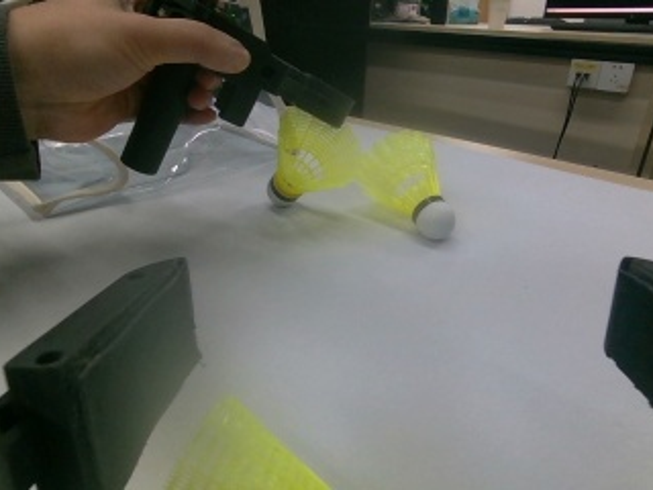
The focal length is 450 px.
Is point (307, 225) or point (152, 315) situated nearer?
point (152, 315)

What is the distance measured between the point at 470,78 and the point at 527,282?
1.500m

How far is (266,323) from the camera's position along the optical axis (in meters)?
0.229

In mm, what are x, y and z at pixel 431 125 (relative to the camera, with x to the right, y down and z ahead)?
(419, -476, 1739)

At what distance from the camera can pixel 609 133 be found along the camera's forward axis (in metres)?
1.324

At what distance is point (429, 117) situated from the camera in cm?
173.1

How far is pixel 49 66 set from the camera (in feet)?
0.740

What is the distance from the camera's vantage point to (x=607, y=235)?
0.301m

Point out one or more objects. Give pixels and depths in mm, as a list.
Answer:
- yellow shuttlecock (305,156): 319 mm

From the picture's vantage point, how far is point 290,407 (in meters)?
0.181

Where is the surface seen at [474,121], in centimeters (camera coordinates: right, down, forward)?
(54.9, -45.9, 160.7)

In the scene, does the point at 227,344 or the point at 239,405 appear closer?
the point at 239,405

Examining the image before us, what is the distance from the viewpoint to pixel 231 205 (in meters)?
0.364

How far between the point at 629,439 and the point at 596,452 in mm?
16

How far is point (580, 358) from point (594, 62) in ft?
4.570

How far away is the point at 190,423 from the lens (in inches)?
6.96

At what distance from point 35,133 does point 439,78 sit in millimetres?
1609

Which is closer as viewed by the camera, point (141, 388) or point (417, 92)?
point (141, 388)
